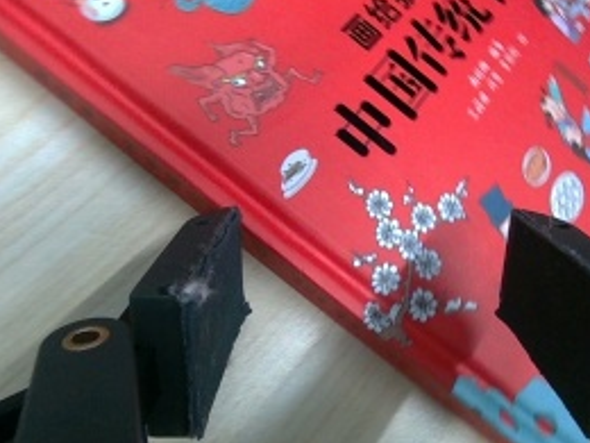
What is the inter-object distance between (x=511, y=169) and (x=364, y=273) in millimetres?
52

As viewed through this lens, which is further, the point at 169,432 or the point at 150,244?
the point at 150,244

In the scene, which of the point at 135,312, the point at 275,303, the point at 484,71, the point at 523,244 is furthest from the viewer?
the point at 484,71

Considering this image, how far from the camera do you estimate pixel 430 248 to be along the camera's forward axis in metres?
0.101

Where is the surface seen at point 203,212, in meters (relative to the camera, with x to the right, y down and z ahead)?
(-0.018, -0.002, 0.098)

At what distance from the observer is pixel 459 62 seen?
0.423 feet

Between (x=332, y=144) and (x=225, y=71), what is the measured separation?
2.7cm

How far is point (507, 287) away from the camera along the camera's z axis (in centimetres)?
9.2

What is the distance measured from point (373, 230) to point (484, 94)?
57 millimetres

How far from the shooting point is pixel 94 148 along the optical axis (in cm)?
11.0

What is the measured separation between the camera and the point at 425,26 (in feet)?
0.426

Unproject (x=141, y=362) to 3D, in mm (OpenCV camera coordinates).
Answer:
(-19, 18, 63)

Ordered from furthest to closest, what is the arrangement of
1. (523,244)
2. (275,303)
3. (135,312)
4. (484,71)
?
(484,71), (275,303), (523,244), (135,312)

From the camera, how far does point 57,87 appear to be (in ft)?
0.333

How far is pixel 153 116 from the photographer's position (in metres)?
0.096

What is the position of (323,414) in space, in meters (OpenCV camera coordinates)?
(0.006, 0.040, 0.104)

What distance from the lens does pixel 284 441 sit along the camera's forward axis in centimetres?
10.0

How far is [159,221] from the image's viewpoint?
0.350ft

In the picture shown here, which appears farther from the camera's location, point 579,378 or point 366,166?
point 366,166

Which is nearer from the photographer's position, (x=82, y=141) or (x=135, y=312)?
(x=135, y=312)

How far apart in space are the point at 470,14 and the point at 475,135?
45 millimetres

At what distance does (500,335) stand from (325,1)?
0.088 metres

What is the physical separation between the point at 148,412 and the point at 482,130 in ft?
0.325
